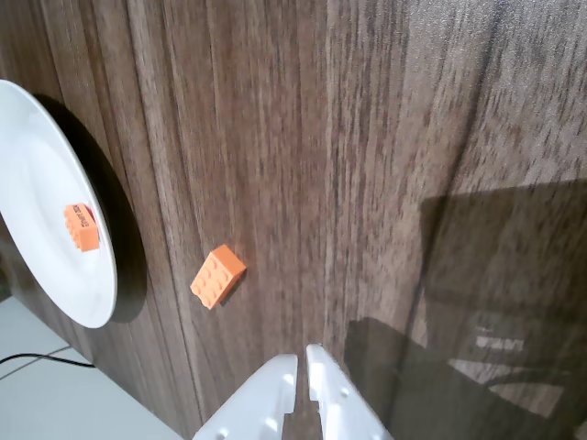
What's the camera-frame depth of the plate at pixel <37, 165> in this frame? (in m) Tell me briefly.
Maybe 0.273 m.
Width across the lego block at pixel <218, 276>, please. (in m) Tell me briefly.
Probably around 0.019 m.
